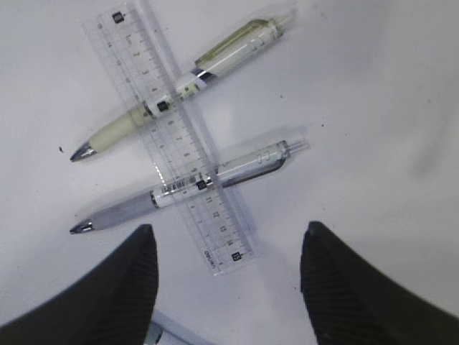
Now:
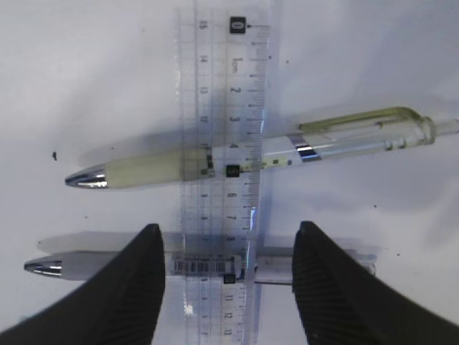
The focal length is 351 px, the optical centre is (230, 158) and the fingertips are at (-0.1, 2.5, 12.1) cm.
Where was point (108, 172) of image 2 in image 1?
[91, 142]
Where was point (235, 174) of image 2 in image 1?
[165, 107]
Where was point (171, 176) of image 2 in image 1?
[127, 126]
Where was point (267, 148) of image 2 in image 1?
[179, 84]
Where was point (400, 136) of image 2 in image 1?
[258, 39]
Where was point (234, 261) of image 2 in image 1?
[198, 171]
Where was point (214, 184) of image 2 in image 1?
[155, 120]
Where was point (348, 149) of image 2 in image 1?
[230, 62]
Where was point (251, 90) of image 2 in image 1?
[145, 50]
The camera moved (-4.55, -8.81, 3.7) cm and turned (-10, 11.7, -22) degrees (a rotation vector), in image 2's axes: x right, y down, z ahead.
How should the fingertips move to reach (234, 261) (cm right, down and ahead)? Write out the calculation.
Match in image 1: (198, 171)
Lens distortion: small
Corrected for the turn = (198, 171) rotated by (10, -11.7, 22) degrees = (133, 82)
Shift in y = 82 - 261 = -179 px
Pixels from centre = 82 - 158 = -76 px
Depth = (focal length * move down - pixels from centre * move ahead) / shift = (351 * (-8.81) - (-76) * 3.7) / (-179) = (-3092.31 - (-281.2)) / (-179) = -2811.11 / (-179) = 15.7 cm
Right of the camera = (x - centre x) * depth / focal length = (234 - 230) * 15.7 / 351 = 0.2 cm
Down from the camera = (y - centre y) * depth / focal length = (261 - 158) * 15.7 / 351 = 4.6 cm
From the fingertips = (right, down, depth) - fingertips = (0.2, 4.6, 15.7) - (-0.1, 2.5, 12.1) = (0.3, 2.1, 3.6) cm
Would closing now pinch that exact spot? no
